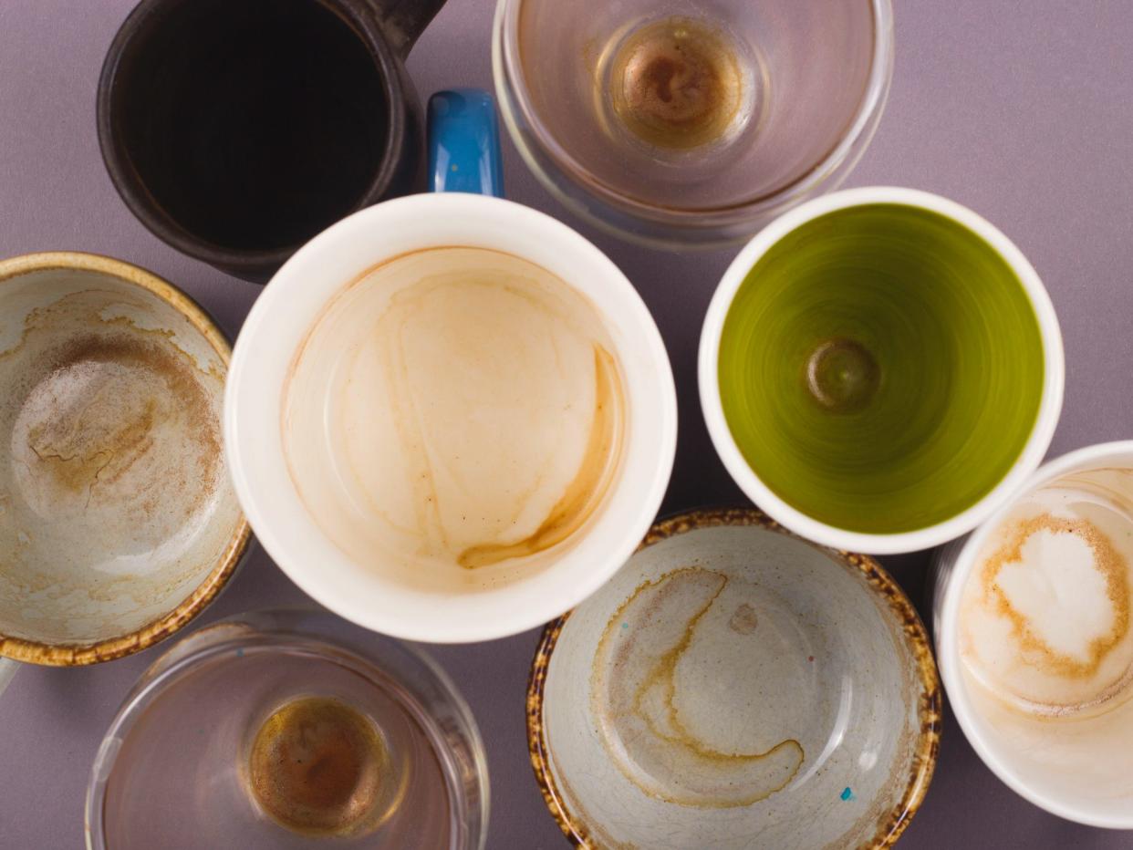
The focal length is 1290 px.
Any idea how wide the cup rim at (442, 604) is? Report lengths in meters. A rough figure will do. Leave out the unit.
0.10
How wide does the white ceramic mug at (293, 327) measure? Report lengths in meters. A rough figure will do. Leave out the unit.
0.10
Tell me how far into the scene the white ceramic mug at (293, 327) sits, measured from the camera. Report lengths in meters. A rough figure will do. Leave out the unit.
0.29
